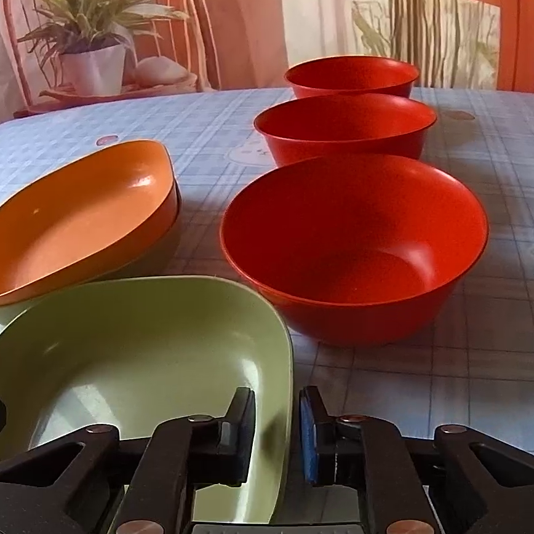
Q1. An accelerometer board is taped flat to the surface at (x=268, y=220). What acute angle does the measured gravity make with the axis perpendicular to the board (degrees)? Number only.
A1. 59

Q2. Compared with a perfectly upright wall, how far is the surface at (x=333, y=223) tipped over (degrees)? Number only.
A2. 32

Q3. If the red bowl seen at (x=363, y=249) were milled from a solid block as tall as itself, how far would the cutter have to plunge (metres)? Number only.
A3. 0.045

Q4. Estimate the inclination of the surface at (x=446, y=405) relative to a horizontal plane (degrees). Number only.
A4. 0

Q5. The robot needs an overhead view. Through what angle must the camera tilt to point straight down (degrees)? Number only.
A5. 50

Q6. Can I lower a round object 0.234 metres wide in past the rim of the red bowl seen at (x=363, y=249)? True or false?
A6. false

